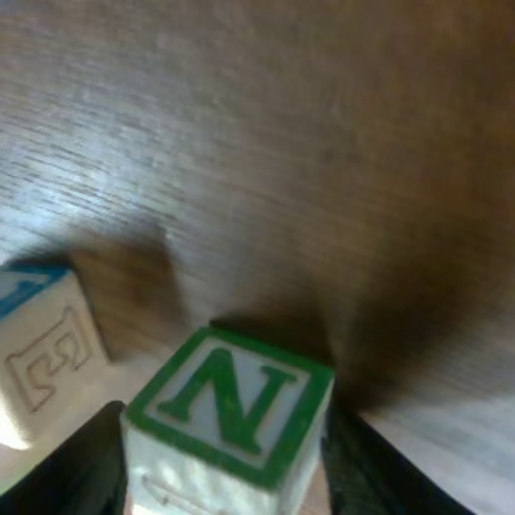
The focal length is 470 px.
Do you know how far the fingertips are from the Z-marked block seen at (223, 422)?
I'd put it at 0.5 in.
